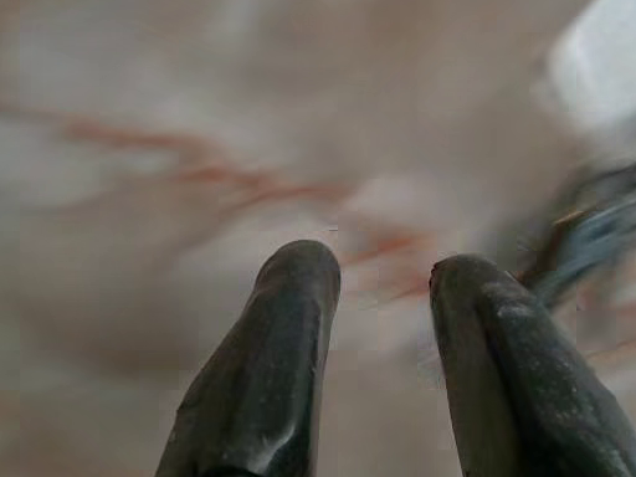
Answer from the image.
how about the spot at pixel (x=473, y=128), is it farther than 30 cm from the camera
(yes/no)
no

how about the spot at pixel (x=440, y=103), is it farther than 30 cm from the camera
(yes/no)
no

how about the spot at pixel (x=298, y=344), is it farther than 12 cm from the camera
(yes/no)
no

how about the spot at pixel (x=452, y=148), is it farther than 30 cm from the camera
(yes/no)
no

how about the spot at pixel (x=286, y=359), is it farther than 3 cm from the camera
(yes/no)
yes

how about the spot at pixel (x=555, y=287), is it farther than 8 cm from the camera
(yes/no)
yes

